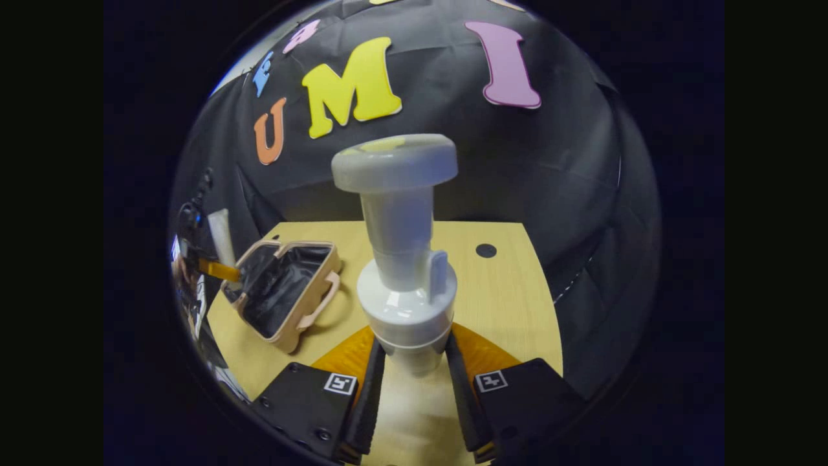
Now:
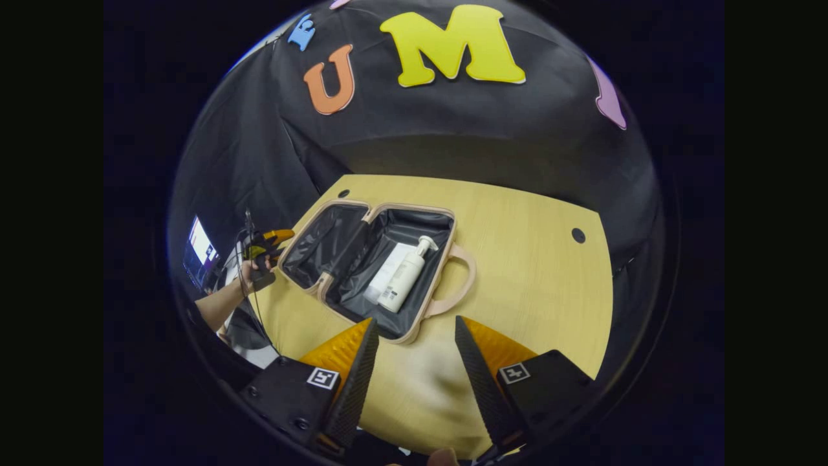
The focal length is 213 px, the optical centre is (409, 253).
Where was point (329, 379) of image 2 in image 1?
on the gripper
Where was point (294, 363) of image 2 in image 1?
on the gripper
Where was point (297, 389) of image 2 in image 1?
on the gripper
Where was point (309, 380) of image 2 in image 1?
on the gripper
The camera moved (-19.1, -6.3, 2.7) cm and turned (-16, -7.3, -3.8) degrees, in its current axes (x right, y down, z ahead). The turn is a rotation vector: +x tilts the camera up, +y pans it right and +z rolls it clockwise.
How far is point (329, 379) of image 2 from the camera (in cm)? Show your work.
Same point in image 1: it moves with the camera, so can't triangulate
Depth by eye ~ 6.8 cm
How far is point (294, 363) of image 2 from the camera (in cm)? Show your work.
Same point in image 1: it moves with the camera, so can't triangulate
Depth by eye ~ 7.4 cm
